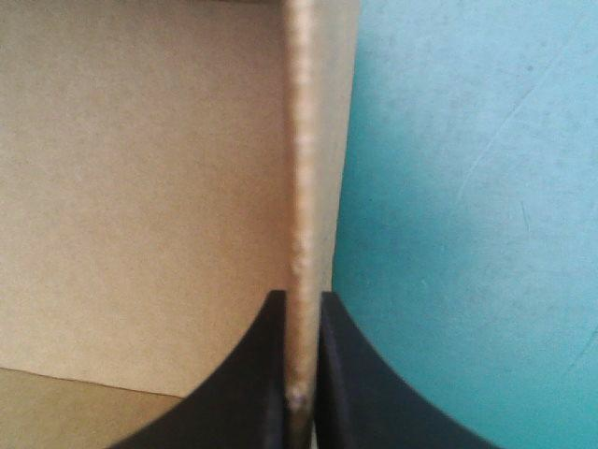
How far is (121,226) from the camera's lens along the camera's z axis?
207 mm

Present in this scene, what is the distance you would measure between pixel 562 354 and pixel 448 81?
119 mm

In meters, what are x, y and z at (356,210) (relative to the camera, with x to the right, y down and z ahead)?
(0.025, 0.003, 0.194)

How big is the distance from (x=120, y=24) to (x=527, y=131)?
6.63 inches

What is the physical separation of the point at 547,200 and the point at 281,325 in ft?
0.438

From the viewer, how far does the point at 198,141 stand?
0.639 feet

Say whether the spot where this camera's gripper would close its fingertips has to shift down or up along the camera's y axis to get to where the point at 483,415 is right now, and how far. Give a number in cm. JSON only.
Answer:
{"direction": "down", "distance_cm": 5.8}

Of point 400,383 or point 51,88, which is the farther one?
point 51,88

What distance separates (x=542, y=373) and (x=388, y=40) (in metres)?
0.149

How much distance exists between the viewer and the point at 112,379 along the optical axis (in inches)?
8.70

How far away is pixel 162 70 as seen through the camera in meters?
0.193

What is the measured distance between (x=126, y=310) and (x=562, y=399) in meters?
0.191

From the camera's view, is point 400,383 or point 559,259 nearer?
point 400,383

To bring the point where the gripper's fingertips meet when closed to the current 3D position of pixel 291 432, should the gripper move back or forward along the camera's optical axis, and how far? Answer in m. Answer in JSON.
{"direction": "back", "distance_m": 0.032}

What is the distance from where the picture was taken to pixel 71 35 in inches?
7.72

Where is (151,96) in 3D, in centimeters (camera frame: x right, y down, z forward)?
(-6.2, -4.5, 19.5)

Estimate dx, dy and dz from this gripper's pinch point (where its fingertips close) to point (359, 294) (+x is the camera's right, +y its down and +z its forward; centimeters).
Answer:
(2.5, 0.7, 7.6)

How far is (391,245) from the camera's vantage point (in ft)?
0.636

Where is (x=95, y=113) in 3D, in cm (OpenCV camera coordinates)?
(-8.7, -3.8, 20.1)

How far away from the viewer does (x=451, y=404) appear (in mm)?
198

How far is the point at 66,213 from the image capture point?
0.693ft

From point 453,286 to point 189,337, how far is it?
0.118 meters

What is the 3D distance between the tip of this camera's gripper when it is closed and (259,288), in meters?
0.079

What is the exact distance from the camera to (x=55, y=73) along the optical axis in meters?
0.201

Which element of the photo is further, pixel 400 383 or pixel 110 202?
pixel 110 202
